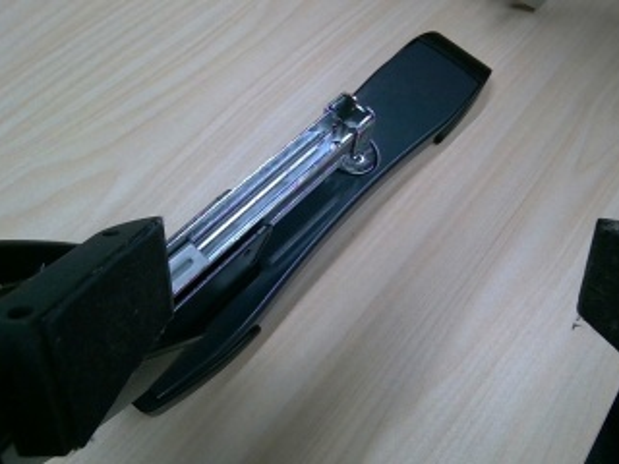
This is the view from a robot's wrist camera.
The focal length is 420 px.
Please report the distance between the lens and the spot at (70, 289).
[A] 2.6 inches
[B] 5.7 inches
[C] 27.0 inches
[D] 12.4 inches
[A]
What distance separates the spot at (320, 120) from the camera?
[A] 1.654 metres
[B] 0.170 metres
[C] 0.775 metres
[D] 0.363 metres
[B]
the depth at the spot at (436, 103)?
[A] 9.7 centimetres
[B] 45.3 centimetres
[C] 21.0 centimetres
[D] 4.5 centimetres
[C]
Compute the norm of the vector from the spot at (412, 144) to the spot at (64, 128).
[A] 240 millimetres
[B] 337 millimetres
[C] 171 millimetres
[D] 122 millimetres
[C]
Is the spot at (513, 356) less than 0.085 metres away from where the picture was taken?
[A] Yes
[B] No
[B]
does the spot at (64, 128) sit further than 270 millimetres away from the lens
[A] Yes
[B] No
[B]
